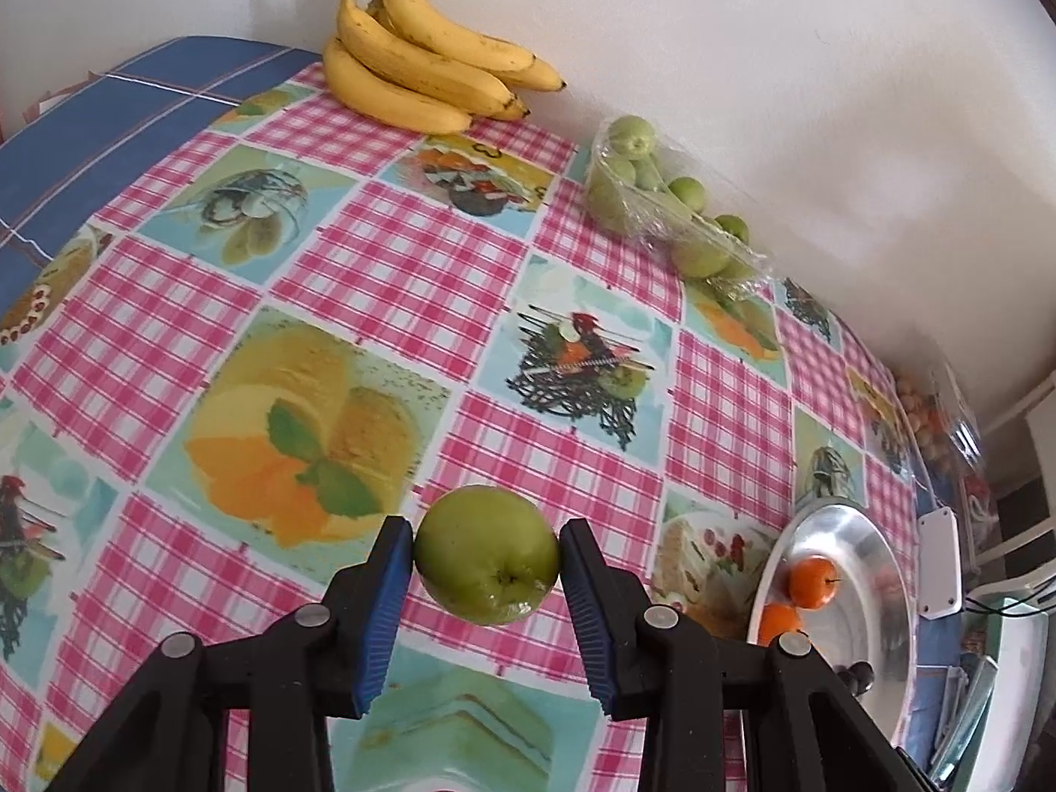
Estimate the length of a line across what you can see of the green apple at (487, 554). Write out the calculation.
Actual size ~ 3.7 cm
Edges: (422, 520), (551, 589)
Size in the image = sqrt((551 - 422)**2 + (589 - 520)**2) = 146 px
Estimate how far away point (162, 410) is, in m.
0.188
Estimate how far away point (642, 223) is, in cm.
31.4
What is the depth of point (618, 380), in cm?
27.6
